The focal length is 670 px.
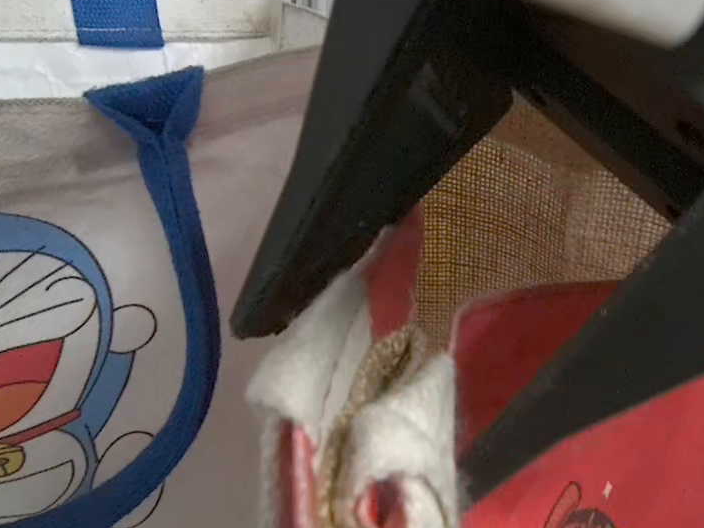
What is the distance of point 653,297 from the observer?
3.20 inches

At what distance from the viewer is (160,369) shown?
251 millimetres

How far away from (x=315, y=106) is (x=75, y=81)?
0.540ft

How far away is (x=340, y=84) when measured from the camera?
99 mm

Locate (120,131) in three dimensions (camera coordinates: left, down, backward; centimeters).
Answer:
(6.6, -3.6, -19.8)

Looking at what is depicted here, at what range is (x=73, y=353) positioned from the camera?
238 millimetres

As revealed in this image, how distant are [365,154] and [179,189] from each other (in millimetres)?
122

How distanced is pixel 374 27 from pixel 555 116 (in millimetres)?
39

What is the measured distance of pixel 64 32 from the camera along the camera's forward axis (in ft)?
0.752

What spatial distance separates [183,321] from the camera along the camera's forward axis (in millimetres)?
245

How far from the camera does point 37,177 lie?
200mm

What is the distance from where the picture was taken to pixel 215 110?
0.654ft

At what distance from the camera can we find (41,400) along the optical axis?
242mm

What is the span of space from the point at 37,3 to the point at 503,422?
0.204m

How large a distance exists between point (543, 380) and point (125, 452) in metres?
0.209

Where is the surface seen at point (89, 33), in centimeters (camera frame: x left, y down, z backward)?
(8.8, -7.4, -23.2)

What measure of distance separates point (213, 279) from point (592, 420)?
17.0cm

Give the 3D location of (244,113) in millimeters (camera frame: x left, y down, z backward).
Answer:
(32, -43, -203)
